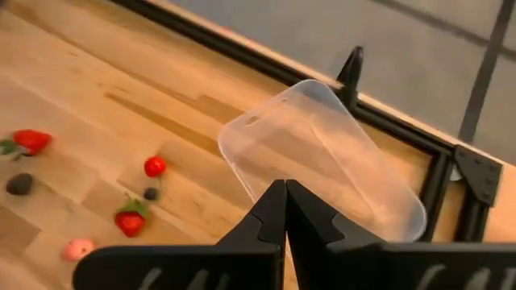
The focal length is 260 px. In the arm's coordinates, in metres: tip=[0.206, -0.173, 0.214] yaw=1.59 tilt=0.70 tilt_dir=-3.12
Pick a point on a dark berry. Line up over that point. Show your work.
Dark berry: at (18, 186)
Going straight down, the gripper lands at: (269, 223)
Error right in the image ~ -0.301 m
Error up in the image ~ 0.038 m
Image right, in the arm's axes = (cos(yaw), sin(yaw)) = (cos(1.59), sin(1.59)) = (-0.019, 1.000)
Image up, in the arm's axes = (-sin(yaw), cos(yaw)) = (-1.000, -0.019)
Move = error right * image right + error up * image up = -0.301 * (-0.019, 1.000) + 0.038 * (-1.000, -0.019) = (-0.032, -0.302) m
Target = tip + move = (0.206, -0.173) + (-0.032, -0.302) = (0.174, -0.475) m
Length of the move = sqrt((-0.032)**2 + (-0.302)**2) = 0.304 m
Already lined up (within 0.02 m)? 0.304 >= 0.02, so no
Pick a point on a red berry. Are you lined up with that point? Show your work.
Red berry: at (155, 166)
Going straight down, the gripper lands at: (269, 223)
Error right in the image ~ -0.147 m
Error up in the image ~ 0.069 m
Image right, in the arm's axes = (cos(yaw), sin(yaw)) = (cos(1.59), sin(1.59)) = (-0.019, 1.000)
Image up, in the arm's axes = (-sin(yaw), cos(yaw)) = (-1.000, -0.019)
Move = error right * image right + error up * image up = -0.147 * (-0.019, 1.000) + 0.069 * (-1.000, -0.019) = (-0.066, -0.148) m
Target = tip + move = (0.206, -0.173) + (-0.066, -0.148) = (0.140, -0.321) m
Length of the move = sqrt((-0.066)**2 + (-0.148)**2) = 0.162 m
Lined up (within 0.02 m)? 0.162 >= 0.02, so no
